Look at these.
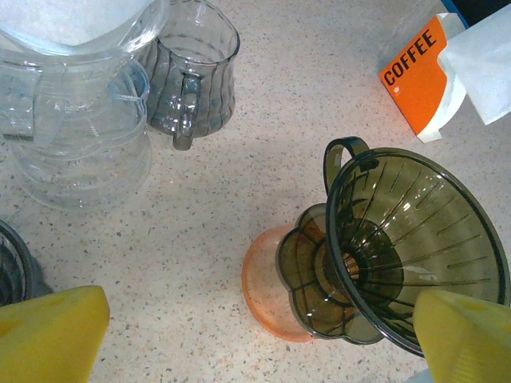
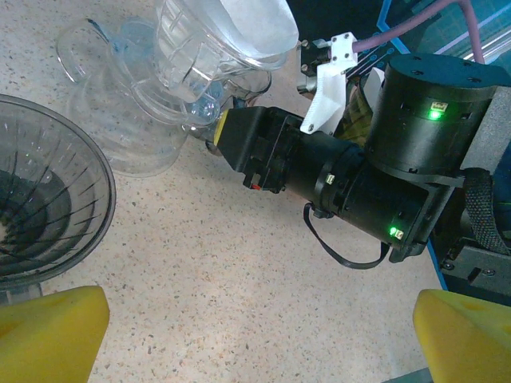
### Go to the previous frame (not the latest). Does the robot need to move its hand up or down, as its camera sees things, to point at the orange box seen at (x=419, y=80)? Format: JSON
{"estimate": "up"}

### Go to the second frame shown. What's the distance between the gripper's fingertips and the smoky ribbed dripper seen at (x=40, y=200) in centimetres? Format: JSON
{"estimate_cm": 18.1}

